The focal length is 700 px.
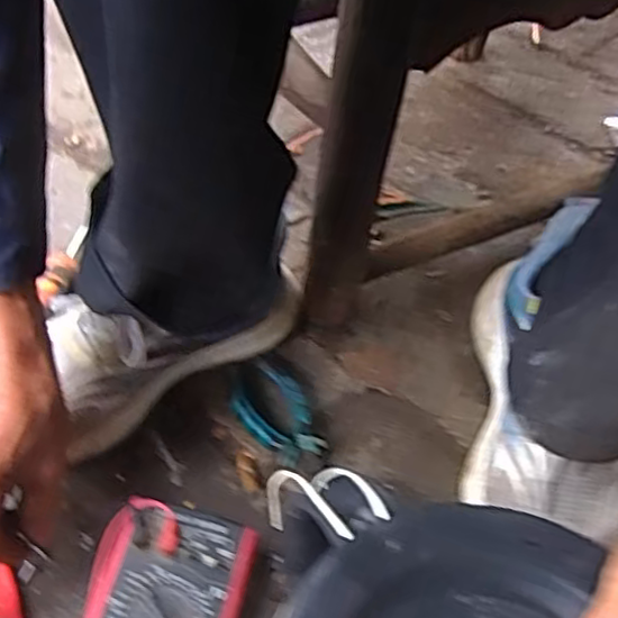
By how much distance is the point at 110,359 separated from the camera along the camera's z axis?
47.6cm

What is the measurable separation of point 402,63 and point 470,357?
9.66 inches

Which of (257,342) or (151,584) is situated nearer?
(151,584)

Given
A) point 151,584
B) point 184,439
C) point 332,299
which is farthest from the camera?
point 332,299

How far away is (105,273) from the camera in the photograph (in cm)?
38.9

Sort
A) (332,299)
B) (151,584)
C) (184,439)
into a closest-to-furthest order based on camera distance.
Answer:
(151,584) < (184,439) < (332,299)

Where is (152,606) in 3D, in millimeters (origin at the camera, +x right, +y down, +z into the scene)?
(-95, 183, 402)

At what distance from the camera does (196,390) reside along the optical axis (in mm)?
558

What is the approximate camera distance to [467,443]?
22.17 inches

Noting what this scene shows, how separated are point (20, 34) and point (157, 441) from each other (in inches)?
10.84

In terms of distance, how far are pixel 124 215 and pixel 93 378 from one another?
180 mm

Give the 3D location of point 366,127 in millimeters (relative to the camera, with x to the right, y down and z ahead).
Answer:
(32, -114, 507)

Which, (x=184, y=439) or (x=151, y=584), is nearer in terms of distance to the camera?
(x=151, y=584)

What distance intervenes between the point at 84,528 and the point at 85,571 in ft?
0.120

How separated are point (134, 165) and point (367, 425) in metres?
0.318

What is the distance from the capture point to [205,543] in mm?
436

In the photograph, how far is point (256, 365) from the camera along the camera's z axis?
1.861 ft

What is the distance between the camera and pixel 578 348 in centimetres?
38.8

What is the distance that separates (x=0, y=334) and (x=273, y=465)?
230 millimetres

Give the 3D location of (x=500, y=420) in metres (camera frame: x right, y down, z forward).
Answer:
(0.130, 0.083, 0.529)

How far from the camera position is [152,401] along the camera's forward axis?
20.39 inches

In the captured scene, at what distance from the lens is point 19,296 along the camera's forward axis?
0.381 m
